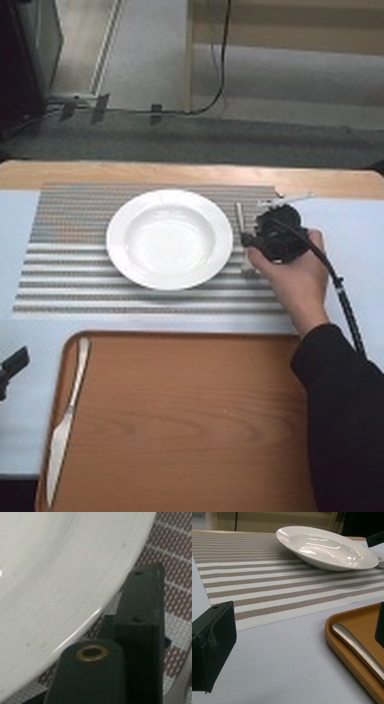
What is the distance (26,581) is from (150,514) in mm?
52

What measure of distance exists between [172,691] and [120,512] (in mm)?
65

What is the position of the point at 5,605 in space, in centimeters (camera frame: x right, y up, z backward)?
(-2.9, 0.1, -13.4)

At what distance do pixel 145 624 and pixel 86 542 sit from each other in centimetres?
5.9

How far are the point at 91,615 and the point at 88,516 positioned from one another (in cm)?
4.4

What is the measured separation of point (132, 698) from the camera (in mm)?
82

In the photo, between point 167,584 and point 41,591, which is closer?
point 41,591

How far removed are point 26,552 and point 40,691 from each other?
0.189 ft

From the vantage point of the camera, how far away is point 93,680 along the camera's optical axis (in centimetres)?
6.9

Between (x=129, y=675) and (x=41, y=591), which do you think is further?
(x=41, y=591)

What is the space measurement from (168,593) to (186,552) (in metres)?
0.021

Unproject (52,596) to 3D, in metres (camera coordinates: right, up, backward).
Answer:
(-0.013, 0.004, -0.124)

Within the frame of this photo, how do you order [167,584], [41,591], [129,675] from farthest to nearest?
[167,584], [41,591], [129,675]

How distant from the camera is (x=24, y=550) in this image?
0.532ft

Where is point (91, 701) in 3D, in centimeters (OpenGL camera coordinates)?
(0.0, -1.6, -6.4)

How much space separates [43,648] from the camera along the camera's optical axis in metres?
0.112

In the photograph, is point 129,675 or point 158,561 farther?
point 158,561

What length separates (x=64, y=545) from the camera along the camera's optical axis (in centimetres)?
13.6

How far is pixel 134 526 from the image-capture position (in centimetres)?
12.3

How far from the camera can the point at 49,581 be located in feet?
0.423

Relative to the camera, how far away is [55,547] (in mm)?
142

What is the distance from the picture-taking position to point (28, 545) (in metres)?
0.163

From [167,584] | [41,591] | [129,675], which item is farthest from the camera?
[167,584]
